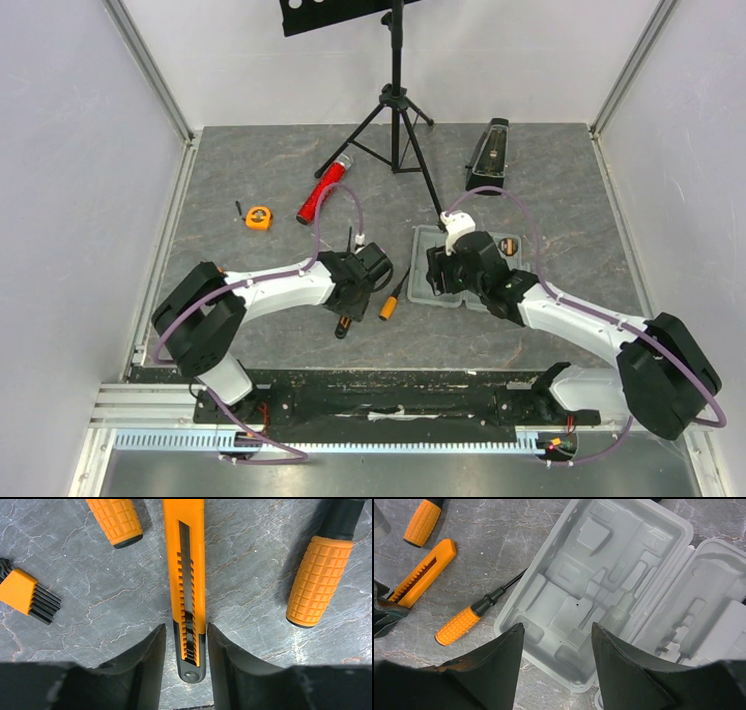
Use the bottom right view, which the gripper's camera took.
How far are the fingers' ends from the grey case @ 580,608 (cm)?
5.5
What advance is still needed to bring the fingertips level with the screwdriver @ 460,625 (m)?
0.034
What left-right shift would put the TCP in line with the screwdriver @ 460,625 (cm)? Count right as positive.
-10.9
